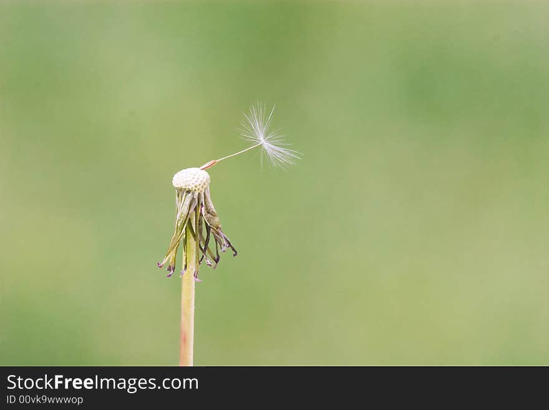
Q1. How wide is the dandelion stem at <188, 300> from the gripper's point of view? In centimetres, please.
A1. 0.3 centimeters

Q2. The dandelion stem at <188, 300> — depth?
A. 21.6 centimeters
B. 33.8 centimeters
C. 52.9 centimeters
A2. A.

